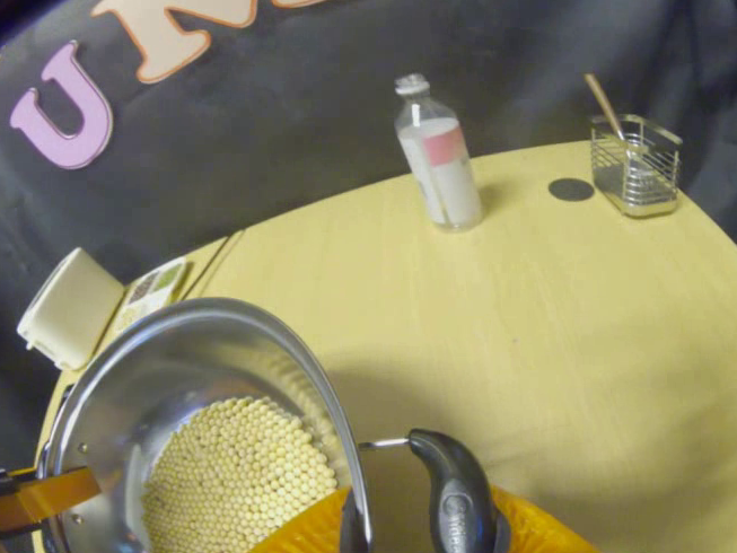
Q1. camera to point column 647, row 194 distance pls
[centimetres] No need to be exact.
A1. 27 centimetres

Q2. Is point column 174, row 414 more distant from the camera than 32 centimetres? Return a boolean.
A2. false

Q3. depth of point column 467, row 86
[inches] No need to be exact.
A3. 16 inches

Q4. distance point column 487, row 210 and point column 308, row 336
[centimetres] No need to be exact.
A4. 25 centimetres

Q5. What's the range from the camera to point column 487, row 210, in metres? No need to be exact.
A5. 0.39 metres

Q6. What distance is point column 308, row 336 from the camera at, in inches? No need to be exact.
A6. 14 inches

